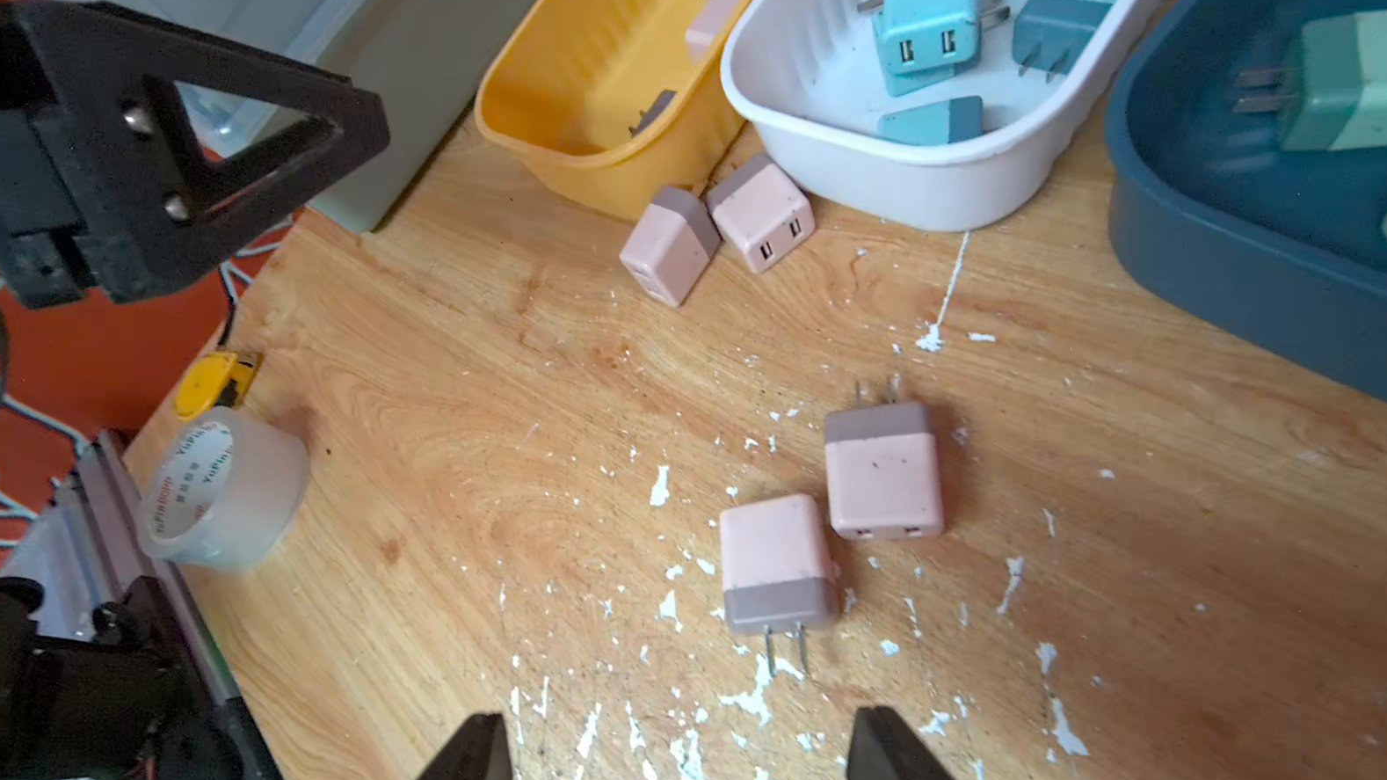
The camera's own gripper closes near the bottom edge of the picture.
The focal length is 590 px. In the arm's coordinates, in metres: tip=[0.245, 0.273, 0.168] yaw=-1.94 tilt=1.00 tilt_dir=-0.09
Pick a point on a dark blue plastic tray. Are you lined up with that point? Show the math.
Dark blue plastic tray: at (1244, 225)
Spot straight below the gripper: (843, 741)
Error right in the image ≈ 0.142 m
Error up in the image ≈ 0.126 m
Image right, in the arm's axes = (cos(yaw), sin(yaw)) = (cos(-1.94), sin(-1.94)) = (-0.361, -0.933)
Image up, in the arm's axes = (-sin(yaw), cos(yaw)) = (0.933, -0.361)
Move = error right × image right + error up × image up = 0.142 × (-0.361, -0.933) + 0.126 × (0.933, -0.361) = (0.066, -0.178) m
Goal = tip + move = (0.245, 0.273) + (0.066, -0.178) = (0.311, 0.095) m
Distance to move = √(0.066² + (-0.178)²) = 0.190 m
Lined up (within 0.02 m)? 0.190 ≥ 0.02, so no
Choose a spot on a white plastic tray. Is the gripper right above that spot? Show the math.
White plastic tray: at (798, 68)
Spot straight below the gripper: (843, 741)
Error right in the image ≈ 0.018 m (measured in the arm's xy plane; from this camera angle, the point appears left of the landing spot)
Error up in the image ≈ 0.314 m
Image right, in the arm's axes = (cos(yaw), sin(yaw)) = (cos(-1.94), sin(-1.94)) = (-0.361, -0.933)
Image up, in the arm's axes = (-sin(yaw), cos(yaw)) = (0.933, -0.361)
Move = error right × image right + error up × image up = 0.018 × (-0.361, -0.933) + 0.314 × (0.933, -0.361) = (0.286, -0.130) m
Goal = tip + move = (0.245, 0.273) + (0.286, -0.130) = (0.531, 0.143) m
Distance to move = √(0.286² + (-0.130)²) = 0.314 m
Lined up (within 0.02 m)? 0.314 ≥ 0.02, so no
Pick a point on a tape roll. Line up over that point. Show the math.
Tape roll: at (218, 507)
Spot straight below the gripper: (843, 741)
Error right in the image ≈ -0.353 m
Error up in the image ≈ 0.114 m
Image right, in the arm's axes = (cos(yaw), sin(yaw)) = (cos(-1.94), sin(-1.94)) = (-0.361, -0.933)
Image up, in the arm's axes = (-sin(yaw), cos(yaw)) = (0.933, -0.361)
Move = error right × image right + error up × image up = -0.353 × (-0.361, -0.933) + 0.114 × (0.933, -0.361) = (0.234, 0.288) m
Goal = tip + move = (0.245, 0.273) + (0.234, 0.288) = (0.479, 0.561) m
Distance to move = √(0.234² + 0.288²) = 0.371 m
Lined up before the move (within 0.02 m)? 0.371 ≥ 0.02, so no
